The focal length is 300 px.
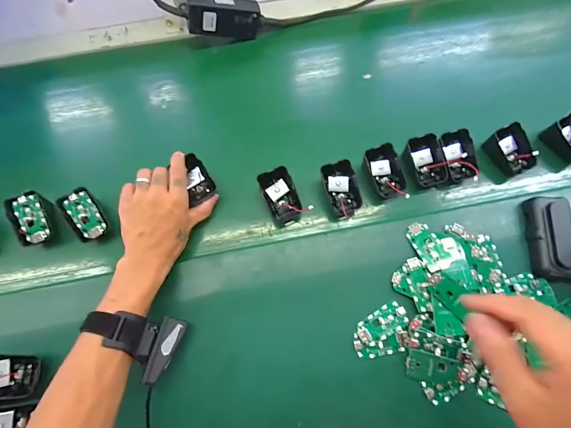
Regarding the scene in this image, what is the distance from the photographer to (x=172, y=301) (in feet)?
1.17

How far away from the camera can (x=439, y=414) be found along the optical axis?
1.094ft

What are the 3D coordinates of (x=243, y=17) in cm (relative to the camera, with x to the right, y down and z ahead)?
(-6.9, -32.3, 48.9)

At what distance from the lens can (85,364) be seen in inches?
10.40

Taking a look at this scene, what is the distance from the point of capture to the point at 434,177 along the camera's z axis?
41.9cm

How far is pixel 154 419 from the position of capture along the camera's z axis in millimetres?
315

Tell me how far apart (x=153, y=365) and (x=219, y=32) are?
50.2cm

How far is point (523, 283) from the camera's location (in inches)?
14.37

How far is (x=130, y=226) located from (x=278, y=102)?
54.9 cm

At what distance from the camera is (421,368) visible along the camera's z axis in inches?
13.47

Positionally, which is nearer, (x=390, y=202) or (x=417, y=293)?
(x=417, y=293)

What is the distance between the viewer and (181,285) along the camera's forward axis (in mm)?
368

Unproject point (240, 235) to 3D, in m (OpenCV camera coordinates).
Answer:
(-0.062, 0.030, 0.408)

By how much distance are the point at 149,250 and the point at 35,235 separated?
0.18 meters

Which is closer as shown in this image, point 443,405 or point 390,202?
point 443,405

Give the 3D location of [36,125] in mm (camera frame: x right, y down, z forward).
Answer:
(-553, -196, 660)

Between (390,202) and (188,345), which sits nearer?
(188,345)

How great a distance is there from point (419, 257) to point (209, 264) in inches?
10.55

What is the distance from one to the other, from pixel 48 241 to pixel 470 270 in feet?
1.84

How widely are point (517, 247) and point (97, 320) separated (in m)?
0.50

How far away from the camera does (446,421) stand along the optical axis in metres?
0.33
